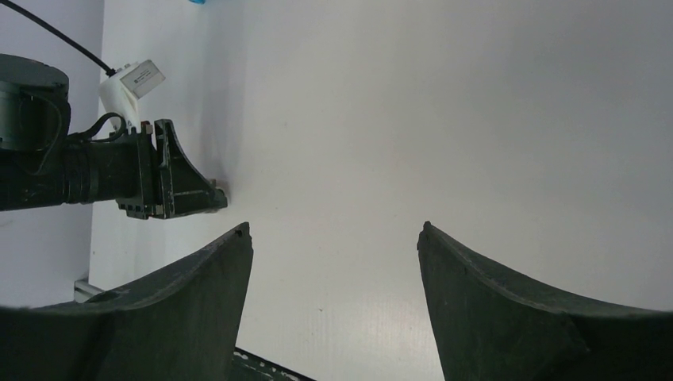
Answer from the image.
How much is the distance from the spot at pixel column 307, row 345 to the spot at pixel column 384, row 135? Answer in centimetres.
Somewhere around 21.8 cm.
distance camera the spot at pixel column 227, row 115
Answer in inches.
Close to 17.0 in.
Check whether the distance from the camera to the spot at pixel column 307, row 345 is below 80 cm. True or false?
true
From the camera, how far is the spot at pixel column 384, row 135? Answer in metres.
It's about 0.299 m away.
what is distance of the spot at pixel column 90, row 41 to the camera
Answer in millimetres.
717 mm from the camera.
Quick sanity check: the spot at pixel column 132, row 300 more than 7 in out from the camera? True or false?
false
